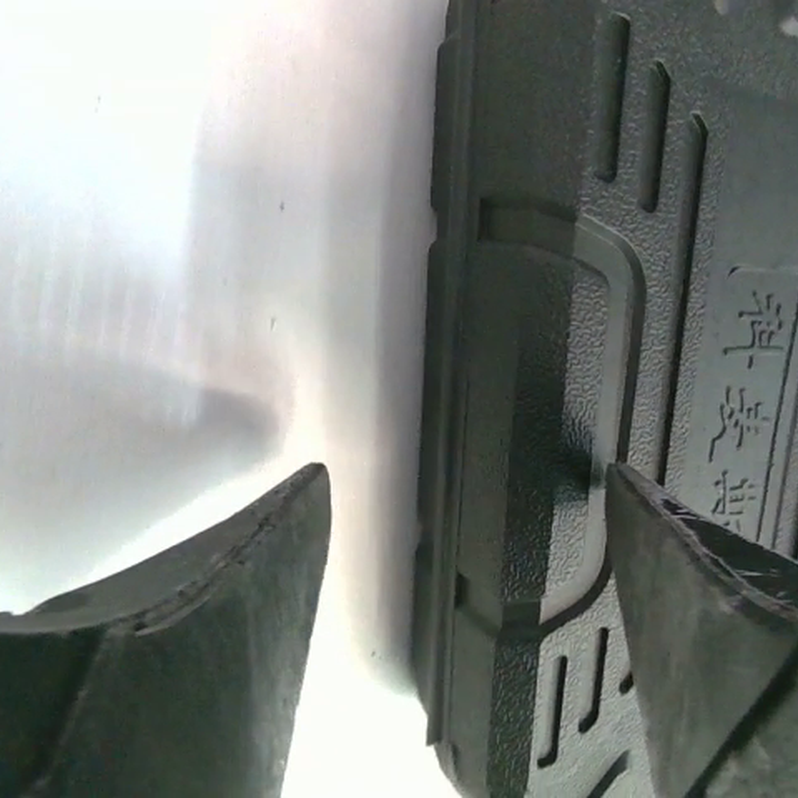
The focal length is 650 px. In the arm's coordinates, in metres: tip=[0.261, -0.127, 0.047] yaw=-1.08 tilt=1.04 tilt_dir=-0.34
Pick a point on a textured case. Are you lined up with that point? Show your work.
Textured case: pixel (682, 187)
Spot straight below the gripper: (465, 480)
Error right in the image ≈ 0.051 m
Error up in the image ≈ 0.066 m
Image right, in the arm's axes = (cos(yaw), sin(yaw)) = (cos(-1.08), sin(-1.08)) = (0.471, -0.882)
Image up, in the arm's axes = (-sin(yaw), cos(yaw)) = (0.882, 0.471)
Move = error right × image right + error up × image up = 0.051 × (0.471, -0.882) + 0.066 × (0.882, 0.471) = (0.082, -0.014) m
Goal = tip + move = (0.261, -0.127) + (0.082, -0.014) = (0.343, -0.141) m
Length of the move = √(0.082² + (-0.014)²) = 0.083 m
Lined up (within 0.02 m)? 0.083 ≥ 0.02, so no
